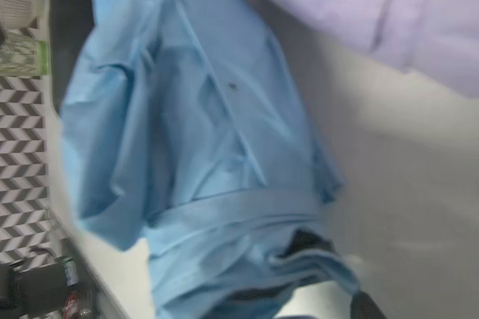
Input: lateral/vertical alignment correction for the fabric located at (x=196, y=163)
Output: 1.6 cm to the left; 4.5 cm up
